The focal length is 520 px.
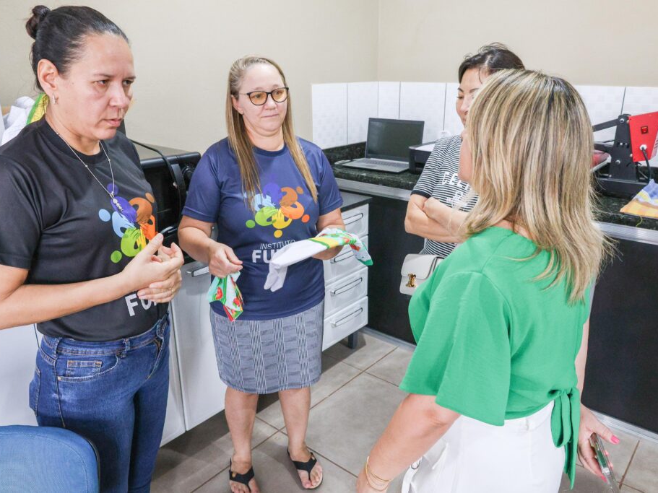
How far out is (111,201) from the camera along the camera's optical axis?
1.13 metres

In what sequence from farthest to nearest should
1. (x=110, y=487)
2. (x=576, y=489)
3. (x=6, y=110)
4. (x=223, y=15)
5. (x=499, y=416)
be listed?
(x=223, y=15) > (x=576, y=489) > (x=6, y=110) > (x=110, y=487) > (x=499, y=416)

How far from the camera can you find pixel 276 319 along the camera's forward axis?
166cm

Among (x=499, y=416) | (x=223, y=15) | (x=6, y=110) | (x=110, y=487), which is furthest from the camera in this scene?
(x=223, y=15)

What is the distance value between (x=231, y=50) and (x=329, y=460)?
1.82 meters

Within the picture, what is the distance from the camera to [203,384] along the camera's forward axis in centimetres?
198

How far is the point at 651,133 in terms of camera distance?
2094mm

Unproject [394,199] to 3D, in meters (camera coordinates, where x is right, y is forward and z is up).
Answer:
(0.32, 2.56, 0.23)

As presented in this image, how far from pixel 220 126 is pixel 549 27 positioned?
1.68 metres

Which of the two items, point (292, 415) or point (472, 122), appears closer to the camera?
point (472, 122)

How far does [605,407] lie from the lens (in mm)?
2189

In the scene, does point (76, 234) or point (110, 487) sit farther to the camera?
point (110, 487)

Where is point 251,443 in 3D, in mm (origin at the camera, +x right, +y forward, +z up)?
(-314, 2098, -802)

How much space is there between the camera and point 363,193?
8.77 ft

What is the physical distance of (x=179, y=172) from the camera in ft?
5.27

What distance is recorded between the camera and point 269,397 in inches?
95.1

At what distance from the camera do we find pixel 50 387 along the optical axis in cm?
113

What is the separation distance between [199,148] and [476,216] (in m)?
1.77

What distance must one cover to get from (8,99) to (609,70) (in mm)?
2510

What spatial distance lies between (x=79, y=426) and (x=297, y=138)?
1050 millimetres

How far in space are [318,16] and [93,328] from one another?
2198 millimetres

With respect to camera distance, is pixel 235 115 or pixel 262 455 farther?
pixel 262 455

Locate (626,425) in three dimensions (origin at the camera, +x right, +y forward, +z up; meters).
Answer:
(1.25, 2.15, -0.75)
